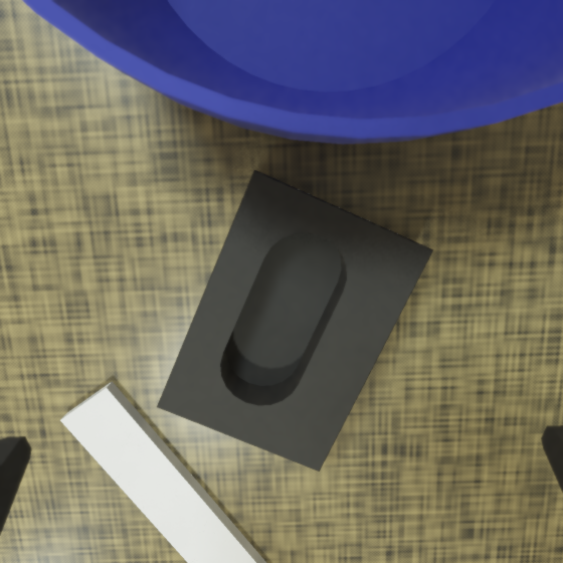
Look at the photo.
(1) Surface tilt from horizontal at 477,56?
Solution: 67°.
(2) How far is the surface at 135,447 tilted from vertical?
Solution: 90°.
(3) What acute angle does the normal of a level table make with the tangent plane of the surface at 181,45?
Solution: 24°.
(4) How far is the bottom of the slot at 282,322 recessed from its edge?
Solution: 16 mm.
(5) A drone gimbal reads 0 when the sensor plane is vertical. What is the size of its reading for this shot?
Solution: 78°.
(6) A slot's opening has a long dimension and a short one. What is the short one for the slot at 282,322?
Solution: 29 mm.
